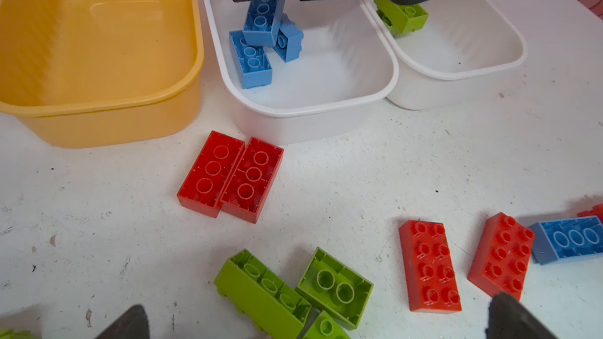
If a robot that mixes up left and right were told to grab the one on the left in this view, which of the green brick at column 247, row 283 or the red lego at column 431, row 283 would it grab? the red lego
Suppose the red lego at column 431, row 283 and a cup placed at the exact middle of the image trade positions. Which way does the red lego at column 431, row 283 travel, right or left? left
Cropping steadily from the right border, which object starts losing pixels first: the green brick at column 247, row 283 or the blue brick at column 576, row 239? the blue brick
